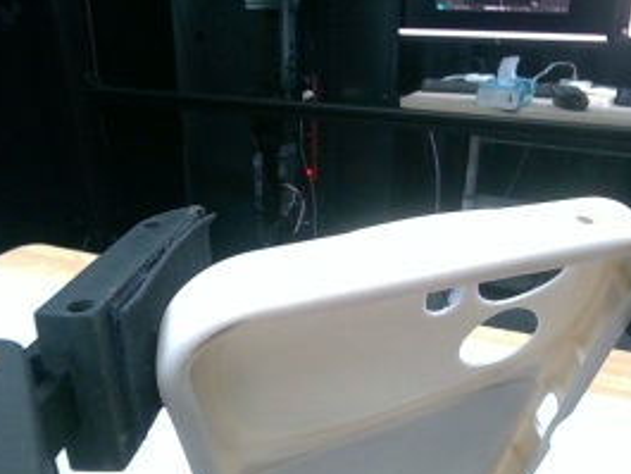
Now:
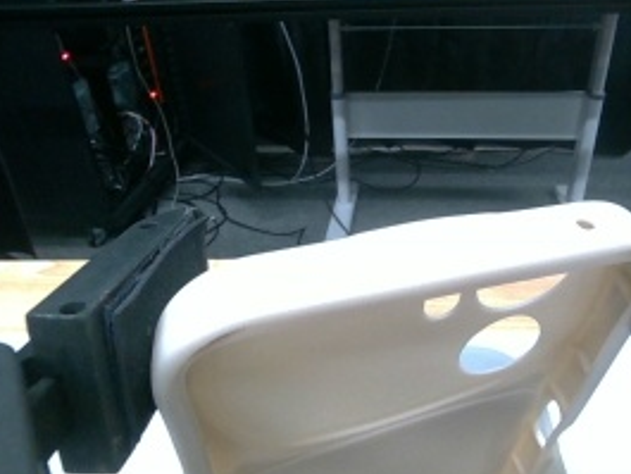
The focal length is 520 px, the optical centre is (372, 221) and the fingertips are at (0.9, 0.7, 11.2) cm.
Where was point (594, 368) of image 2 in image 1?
[589, 361]
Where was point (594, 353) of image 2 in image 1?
[589, 346]
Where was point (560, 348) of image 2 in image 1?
[559, 342]
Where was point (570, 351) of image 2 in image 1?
[568, 345]
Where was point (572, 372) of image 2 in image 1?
[569, 365]
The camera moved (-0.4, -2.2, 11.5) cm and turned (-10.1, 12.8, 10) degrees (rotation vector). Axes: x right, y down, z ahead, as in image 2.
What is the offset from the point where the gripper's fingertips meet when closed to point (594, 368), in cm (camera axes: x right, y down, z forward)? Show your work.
Same point in image 1: (589, 361)
Lens distortion: small
With the camera's turn undone = (589, 361) rotated by (10.1, -12.8, -10) degrees = (470, 234)
Parallax in y = 234 - 368 = -134 px
Pixels from centre = 234 - 221 = 13 px
Depth = (focal length × move down - pixels from centre × move ahead) / parallax = (520 × (-2.2) - 13 × 11.5) / (-134) = (-1144 - 149.5) / (-134) = -1293.5 / (-134) = 9.7 cm
Right of the camera = (x - centre x) × depth / focal length = (594 - 372) × 9.7 / 520 = 4.1 cm
Down from the camera = (y - centre y) × depth / focal length = (368 - 221) × 9.7 / 520 = 2.7 cm
From the fingertips = (right, down, depth) - fingertips = (4.1, 2.7, 9.7) - (0.9, 0.7, 11.2) = (3.2, 2.0, -1.5) cm
Is that point where the fingertips would close? maybe
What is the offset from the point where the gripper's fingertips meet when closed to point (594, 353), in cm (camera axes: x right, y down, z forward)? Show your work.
Same point in image 1: (589, 346)
Lens distortion: small
With the camera's turn undone = (589, 346) rotated by (10.1, -12.8, -10) degrees = (469, 221)
Parallax in y = 221 - 353 = -132 px
Pixels from centre = 221 - 221 = 0 px
Depth = (focal length × move down - pixels from centre × move ahead) / parallax = (520 × (-2.2) - 0 × 11.5) / (-132) = (-1144 - 0) / (-132) = -1144 / (-132) = 8.7 cm
Right of the camera = (x - centre x) × depth / focal length = (594 - 372) × 8.7 / 520 = 3.7 cm
Down from the camera = (y - centre y) × depth / focal length = (353 - 221) × 8.7 / 520 = 2.2 cm
From the fingertips = (right, down, depth) - fingertips = (3.7, 2.2, 8.7) - (0.9, 0.7, 11.2) = (2.8, 1.5, -2.5) cm
Is that point where the fingertips would close? maybe
